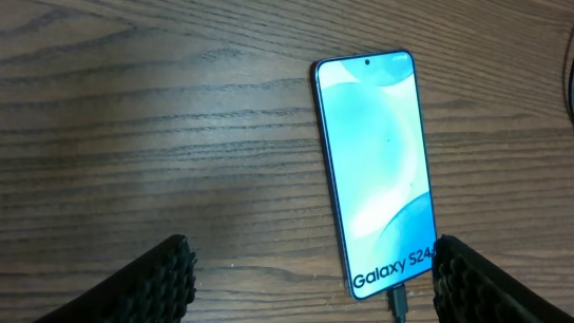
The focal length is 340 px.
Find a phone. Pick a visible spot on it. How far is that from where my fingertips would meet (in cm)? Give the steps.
Where the fingertips would meet: pixel (299, 255), depth ≈ 9.5 cm
Phone: pixel (364, 84), depth ≈ 22.1 cm
Ahead = object depth − fingertip depth = 22.1 − 9.5 = 12.6 cm
Right of the fingertips ≈ 4.0 cm
Down from the fingertips ≈ -6.5 cm
Distance = √(ahead² + right² + down²) = √(12.6² + 4.0² + (-6.5)²) = 14.7 cm
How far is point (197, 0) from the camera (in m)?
0.19
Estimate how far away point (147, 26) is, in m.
0.18
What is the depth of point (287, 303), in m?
0.21
